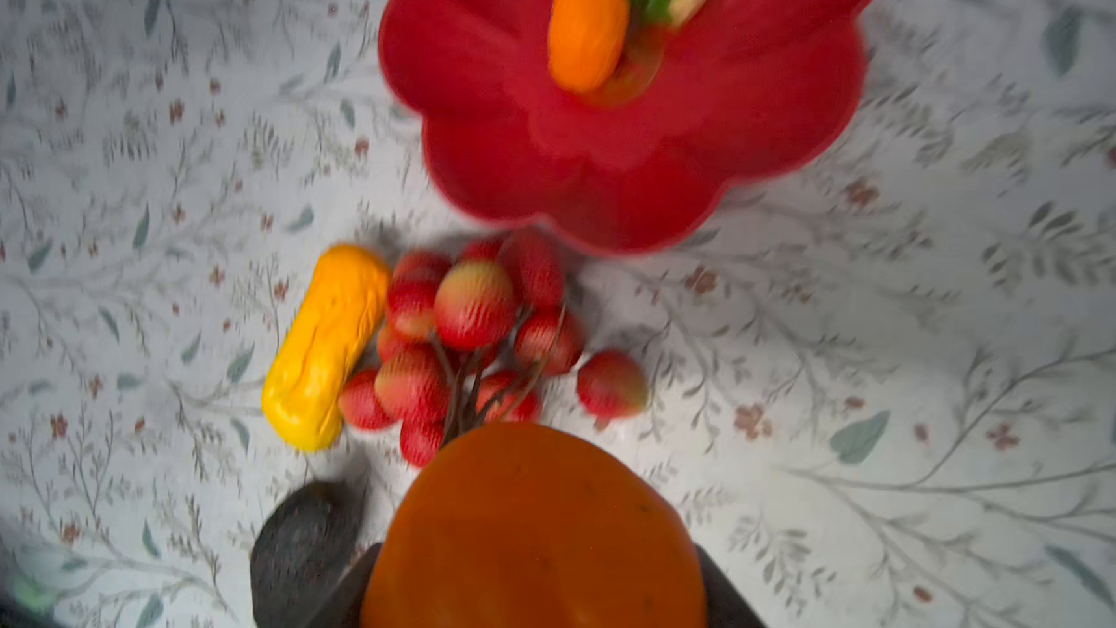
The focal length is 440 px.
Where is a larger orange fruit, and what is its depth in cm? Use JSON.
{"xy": [537, 615], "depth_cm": 6.7}
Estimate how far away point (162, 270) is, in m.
0.334
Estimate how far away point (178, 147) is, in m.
0.341
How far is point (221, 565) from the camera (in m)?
0.299
